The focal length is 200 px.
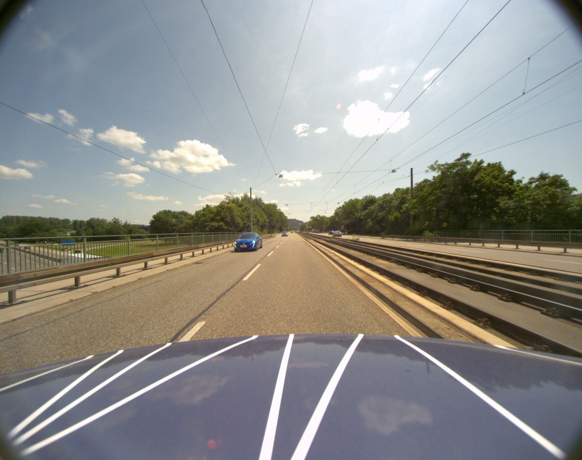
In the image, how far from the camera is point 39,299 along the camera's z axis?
5.20 metres

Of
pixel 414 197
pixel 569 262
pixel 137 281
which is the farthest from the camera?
pixel 414 197

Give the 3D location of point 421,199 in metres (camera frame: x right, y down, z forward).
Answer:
(19.16, -4.89, 30.28)

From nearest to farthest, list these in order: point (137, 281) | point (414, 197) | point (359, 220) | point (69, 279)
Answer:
1. point (69, 279)
2. point (137, 281)
3. point (414, 197)
4. point (359, 220)

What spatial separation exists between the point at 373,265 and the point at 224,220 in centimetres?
3650

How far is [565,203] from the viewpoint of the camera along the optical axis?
64.1 feet

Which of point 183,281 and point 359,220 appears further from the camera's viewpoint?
point 359,220

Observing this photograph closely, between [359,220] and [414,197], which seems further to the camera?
[359,220]

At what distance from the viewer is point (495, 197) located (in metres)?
23.9

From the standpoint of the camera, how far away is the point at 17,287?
13.9 feet

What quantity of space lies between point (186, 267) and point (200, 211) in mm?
39043

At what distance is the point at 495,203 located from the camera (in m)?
22.7

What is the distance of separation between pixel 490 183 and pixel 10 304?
35095 millimetres

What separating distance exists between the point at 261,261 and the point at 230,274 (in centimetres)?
318

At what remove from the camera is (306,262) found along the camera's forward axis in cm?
1069

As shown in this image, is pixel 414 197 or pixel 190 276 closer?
pixel 190 276

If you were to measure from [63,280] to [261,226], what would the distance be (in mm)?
65410

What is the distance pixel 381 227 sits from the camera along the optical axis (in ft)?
175

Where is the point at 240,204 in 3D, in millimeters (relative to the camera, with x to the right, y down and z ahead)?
(-18872, -9957, 74096)

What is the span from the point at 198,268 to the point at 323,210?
3518 centimetres

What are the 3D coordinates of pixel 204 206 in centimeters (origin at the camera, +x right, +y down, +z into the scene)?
(-2163, -628, 5071)

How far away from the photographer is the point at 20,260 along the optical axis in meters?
7.10

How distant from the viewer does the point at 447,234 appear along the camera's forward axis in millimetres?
29734
